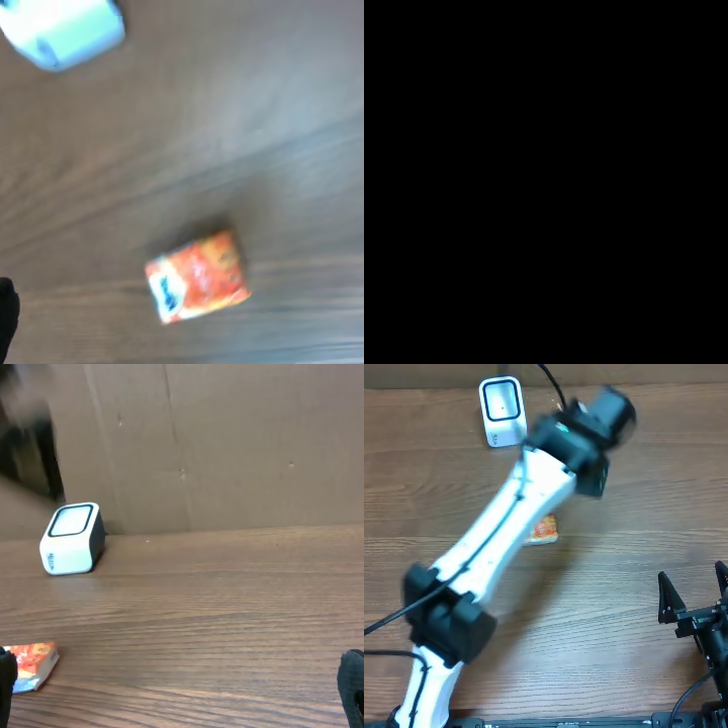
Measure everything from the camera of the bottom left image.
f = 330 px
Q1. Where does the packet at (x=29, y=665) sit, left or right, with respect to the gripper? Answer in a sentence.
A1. In the photo, the packet at (x=29, y=665) is found to the left of the gripper.

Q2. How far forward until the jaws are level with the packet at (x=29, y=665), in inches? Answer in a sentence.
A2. Along the tool axis, the packet at (x=29, y=665) sits beyond the tool tip by 7.1 in.

